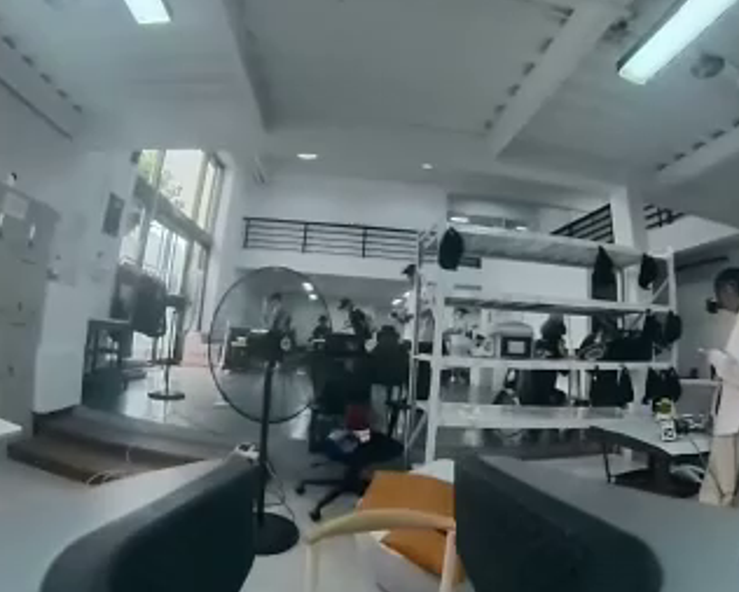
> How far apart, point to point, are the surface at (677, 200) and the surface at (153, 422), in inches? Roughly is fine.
About 242 in.
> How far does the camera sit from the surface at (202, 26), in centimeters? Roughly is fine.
198 cm, roughly.
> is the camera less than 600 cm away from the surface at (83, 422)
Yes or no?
Yes.
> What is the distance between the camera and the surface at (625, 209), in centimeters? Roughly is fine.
332 cm, roughly.
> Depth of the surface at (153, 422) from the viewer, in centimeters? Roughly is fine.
Its depth is about 290 cm.
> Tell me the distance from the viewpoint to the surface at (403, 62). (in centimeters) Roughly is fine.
I'd say 236 cm.
